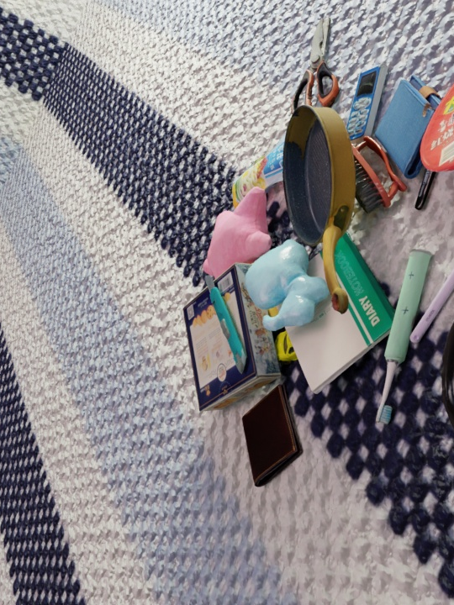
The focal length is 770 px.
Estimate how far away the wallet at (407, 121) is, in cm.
104.4
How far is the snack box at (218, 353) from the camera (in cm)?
119.1
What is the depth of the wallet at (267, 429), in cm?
110.8
